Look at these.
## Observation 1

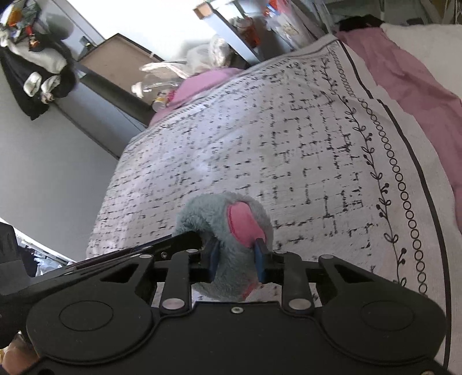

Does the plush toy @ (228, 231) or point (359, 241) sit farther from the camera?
Point (359, 241) is farther.
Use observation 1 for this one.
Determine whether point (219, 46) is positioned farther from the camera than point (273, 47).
No.
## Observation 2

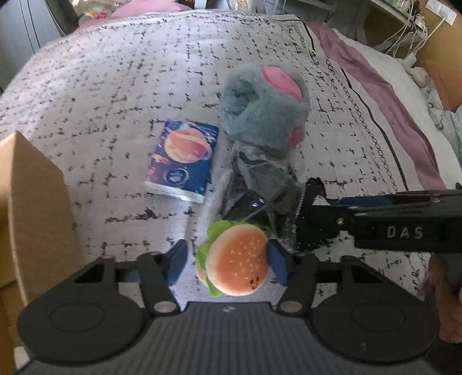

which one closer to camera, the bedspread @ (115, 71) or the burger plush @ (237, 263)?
The burger plush, it seems.
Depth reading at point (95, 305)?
About 2.1 inches from the camera.
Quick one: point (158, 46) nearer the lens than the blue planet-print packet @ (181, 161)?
No.
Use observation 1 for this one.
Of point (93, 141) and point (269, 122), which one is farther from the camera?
The more distant is point (93, 141).
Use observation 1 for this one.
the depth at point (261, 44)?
That's 26.7 inches.
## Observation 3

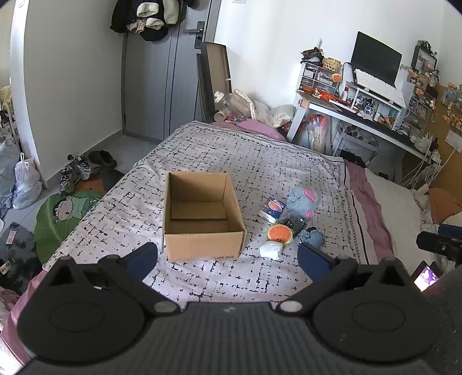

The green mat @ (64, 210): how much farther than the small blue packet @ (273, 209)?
Estimated 17.1 inches.
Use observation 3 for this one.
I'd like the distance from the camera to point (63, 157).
46.0 inches or so.
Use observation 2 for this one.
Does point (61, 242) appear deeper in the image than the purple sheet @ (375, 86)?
No.
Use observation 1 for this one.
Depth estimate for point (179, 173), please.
Approximately 16.8 inches.
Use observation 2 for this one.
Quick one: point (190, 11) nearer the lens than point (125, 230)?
No.
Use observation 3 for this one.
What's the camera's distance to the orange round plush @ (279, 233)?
Somewhere near 18.9 inches.
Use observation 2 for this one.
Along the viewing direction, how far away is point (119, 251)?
Roughly 6.2 inches.
